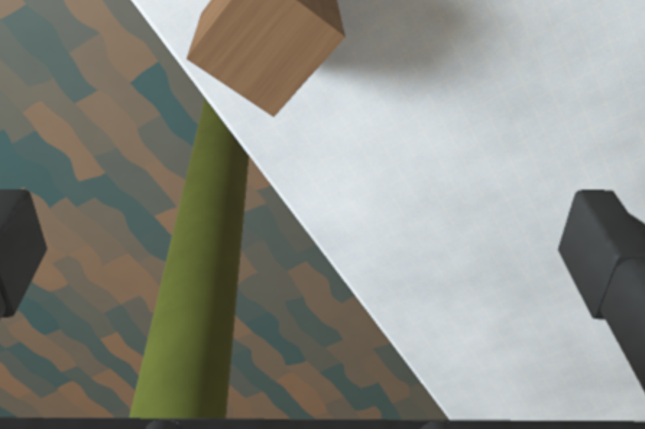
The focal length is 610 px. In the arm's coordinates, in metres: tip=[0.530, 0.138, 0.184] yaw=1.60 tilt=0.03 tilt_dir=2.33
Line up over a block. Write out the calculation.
Block: pixel (266, 28)
Where the gripper would land: (294, 45)
Offset right in the picture ~ -0.009 m
Offset up in the picture ~ 0.006 m
Picture right, in the arm's axes = (cos(yaw), sin(yaw)) = (cos(1.60), sin(1.60)) = (-0.029, 1.000)
Picture up, in the arm's axes = (-sin(yaw), cos(yaw)) = (-1.000, -0.029)
Move = offset right * picture right + offset up * picture up = -0.009 * (-0.029, 1.000) + 0.006 * (-1.000, -0.029) = (-0.006, -0.009) m
Target = tip + move = (0.530, 0.138) + (-0.006, -0.009) = (0.524, 0.129) m
Distance to move = sqrt((-0.006)**2 + (-0.009)**2) = 0.011 m
Already lined up (within 0.02 m)? 0.011 < 0.02, so yes
